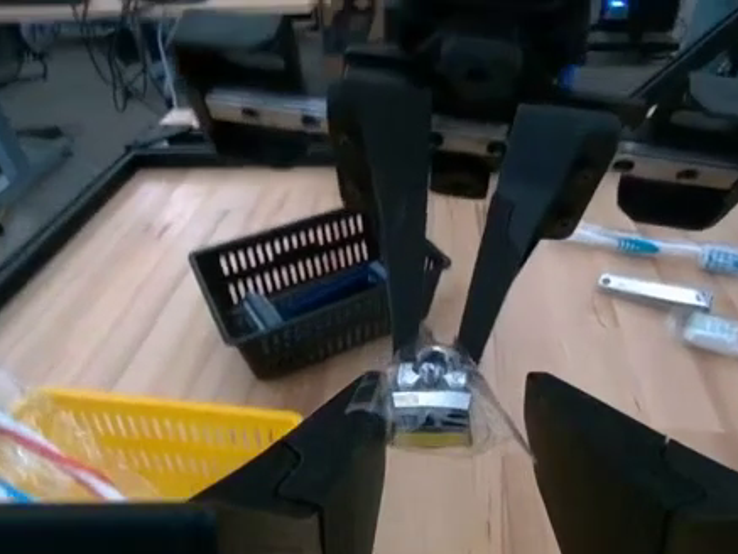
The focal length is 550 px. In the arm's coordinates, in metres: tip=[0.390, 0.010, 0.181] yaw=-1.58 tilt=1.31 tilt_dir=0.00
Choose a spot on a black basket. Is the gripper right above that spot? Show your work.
Black basket: at (276, 260)
Spot straight below the gripper: (459, 421)
Offset right in the picture ≈ -0.116 m
Offset up in the picture ≈ 0.284 m
Picture right, in the arm's axes = (cos(yaw), sin(yaw)) = (cos(-1.58), sin(-1.58)) = (-0.009, -1.000)
Picture up, in the arm's axes = (-sin(yaw), cos(yaw)) = (1.000, -0.009)
Move = offset right × picture right + offset up × picture up = -0.116 × (-0.009, -1.000) + 0.284 × (1.000, -0.009) = (0.285, 0.113) m
Goal = tip + move = (0.390, 0.010) + (0.285, 0.113) = (0.675, 0.123) m
Length of the move = √(0.285² + 0.113²) = 0.307 m
Lined up (within 0.02 m)? 0.307 ≥ 0.02, so no
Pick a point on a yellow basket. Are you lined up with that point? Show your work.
Yellow basket: at (171, 441)
Spot straight below the gripper: (459, 421)
Offset right in the picture ≈ -0.140 m
Offset up in the picture ≈ 0.116 m, ignoring height (the point only appears below the landing spot because of the viewpoint)
Picture right, in the arm's axes = (cos(yaw), sin(yaw)) = (cos(-1.58), sin(-1.58)) = (-0.009, -1.000)
Picture up, in the arm's axes = (-sin(yaw), cos(yaw)) = (1.000, -0.009)
Move = offset right × picture right + offset up × picture up = -0.140 × (-0.009, -1.000) + 0.116 × (1.000, -0.009) = (0.117, 0.139) m
Goal = tip + move = (0.390, 0.010) + (0.117, 0.139) = (0.507, 0.149) m
Length of the move = √(0.117² + 0.139²) = 0.182 m
Lined up (within 0.02 m)? 0.182 ≥ 0.02, so no
